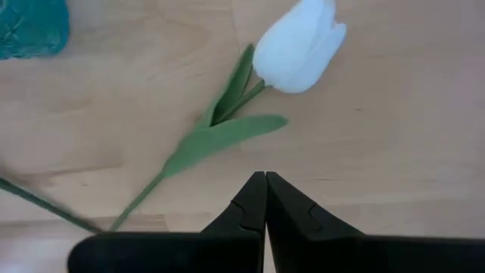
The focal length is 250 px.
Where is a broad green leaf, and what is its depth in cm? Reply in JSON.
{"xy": [231, 93], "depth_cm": 14.9}
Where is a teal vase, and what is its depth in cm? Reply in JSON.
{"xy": [34, 19], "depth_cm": 13.6}
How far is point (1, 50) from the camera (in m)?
0.131
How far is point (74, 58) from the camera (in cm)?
16.4
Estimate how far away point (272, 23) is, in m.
0.135
